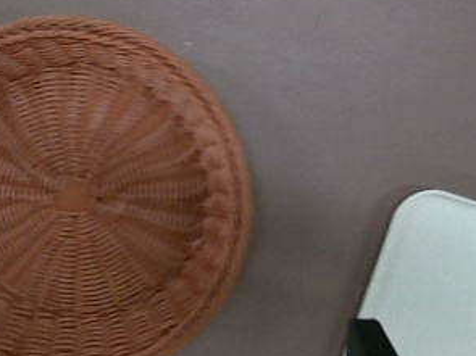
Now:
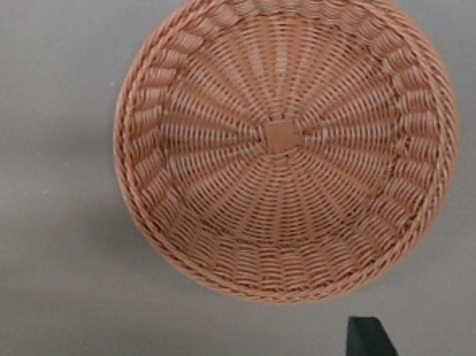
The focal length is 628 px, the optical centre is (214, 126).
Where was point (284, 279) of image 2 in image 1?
[25, 345]
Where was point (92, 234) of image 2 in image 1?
out of view
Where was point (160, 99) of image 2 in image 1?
out of view
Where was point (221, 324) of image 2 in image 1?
out of view
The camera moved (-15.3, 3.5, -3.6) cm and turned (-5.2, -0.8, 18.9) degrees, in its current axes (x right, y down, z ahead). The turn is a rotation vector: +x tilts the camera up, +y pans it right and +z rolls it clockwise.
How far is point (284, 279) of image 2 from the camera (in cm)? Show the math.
In image 1: (25, 345)
Lens distortion: small
Without the rotation = (25, 345) rotated by (5.2, 0.8, -18.9) degrees = (109, 329)
Parallax in x = 109 - 284 = -175 px
Pixels from centre = 109 - 214 = -105 px
Depth = (focal length * move right - pixels from centre * move ahead) / parallax = (628 * (-15.3) - (-105) * (-3.6)) / (-175) = (-9608.4 - 378) / (-175) = -9986.4 / (-175) = 57.1 cm
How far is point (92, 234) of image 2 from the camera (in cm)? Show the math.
In image 1: out of view, so can't triangulate
Depth by eye: about 61.1 cm
